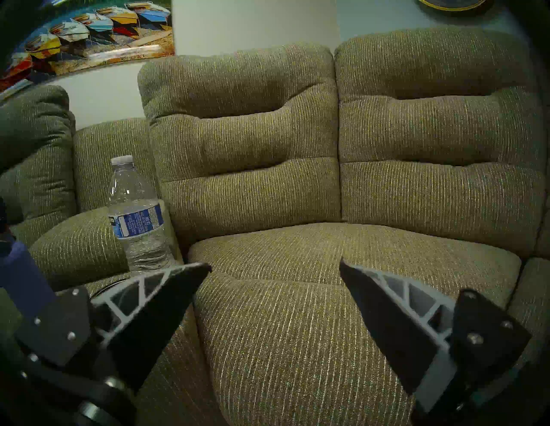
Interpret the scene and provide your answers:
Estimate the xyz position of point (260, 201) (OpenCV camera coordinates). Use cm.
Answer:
(-3.6, -2.6, 66.6)

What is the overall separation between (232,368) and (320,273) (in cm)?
21.7

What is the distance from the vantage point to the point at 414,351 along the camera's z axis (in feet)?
0.189

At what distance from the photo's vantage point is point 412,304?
0.068 m

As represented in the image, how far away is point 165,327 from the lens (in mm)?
71

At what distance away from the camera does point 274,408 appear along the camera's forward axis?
0.734ft

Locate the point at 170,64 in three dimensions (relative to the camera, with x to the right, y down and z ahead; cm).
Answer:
(-34.8, -49.6, 64.4)

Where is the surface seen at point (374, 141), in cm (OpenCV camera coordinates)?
(30.9, -20.3, 60.6)

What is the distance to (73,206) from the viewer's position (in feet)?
1.969

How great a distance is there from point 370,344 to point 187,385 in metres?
0.252

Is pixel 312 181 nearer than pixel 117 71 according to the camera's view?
Yes

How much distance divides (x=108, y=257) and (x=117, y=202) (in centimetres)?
17.5

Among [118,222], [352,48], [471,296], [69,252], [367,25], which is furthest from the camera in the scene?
[367,25]

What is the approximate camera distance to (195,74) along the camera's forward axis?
2.127 ft

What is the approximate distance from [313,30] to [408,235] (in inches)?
57.54

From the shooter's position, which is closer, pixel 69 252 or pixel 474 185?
pixel 69 252

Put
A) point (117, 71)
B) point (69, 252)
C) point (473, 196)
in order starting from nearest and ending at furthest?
point (69, 252)
point (473, 196)
point (117, 71)

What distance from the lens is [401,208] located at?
560 millimetres

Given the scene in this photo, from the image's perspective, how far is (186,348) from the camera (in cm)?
24.3

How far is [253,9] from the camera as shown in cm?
104.4

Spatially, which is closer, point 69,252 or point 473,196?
point 69,252

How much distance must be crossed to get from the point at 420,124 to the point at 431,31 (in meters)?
0.327

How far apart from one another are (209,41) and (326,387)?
55.66 inches
